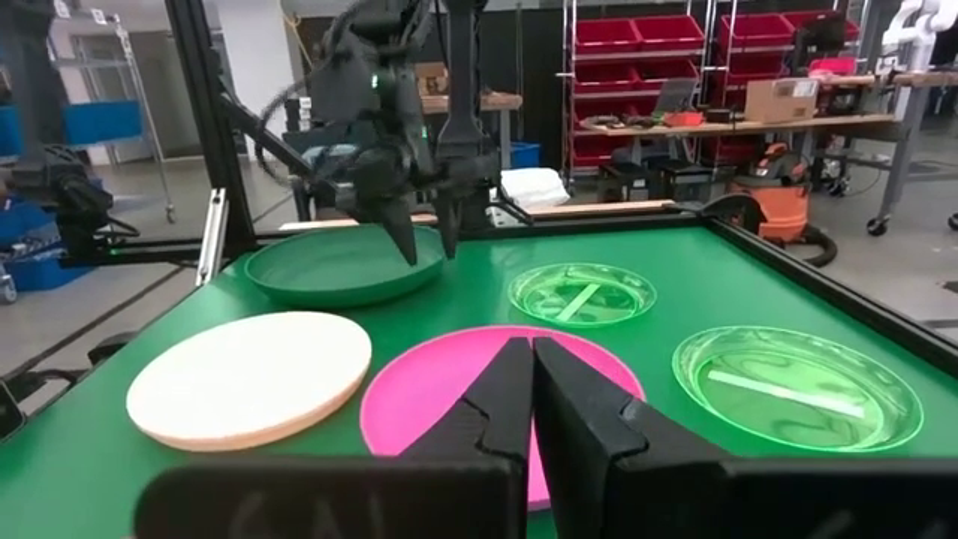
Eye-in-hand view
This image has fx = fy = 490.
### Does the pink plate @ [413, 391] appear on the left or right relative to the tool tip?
left

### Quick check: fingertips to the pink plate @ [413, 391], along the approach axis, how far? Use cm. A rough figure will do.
23

